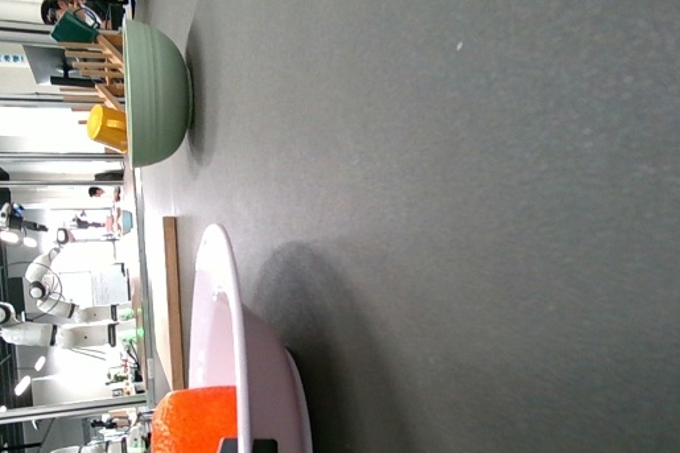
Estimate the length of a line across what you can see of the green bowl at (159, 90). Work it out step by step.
Physical span ~ 11.2 cm
Edge pixels: (156, 30), (161, 160)
Span in the image = sqrt((161 - 156)**2 + (160 - 30)**2) = 130 px
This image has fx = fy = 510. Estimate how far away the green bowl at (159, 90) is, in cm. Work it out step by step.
Depth = focal length * physical span / span in the image = 510 * 11.2 / 130 = 43.9 cm
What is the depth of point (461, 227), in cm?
11.3
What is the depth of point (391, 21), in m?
0.135
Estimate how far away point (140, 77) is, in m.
0.425
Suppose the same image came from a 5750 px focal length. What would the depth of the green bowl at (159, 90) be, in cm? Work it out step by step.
Depth = focal length * physical span / span in the image = 5750 * 11.2 / 130 = 495.4 cm
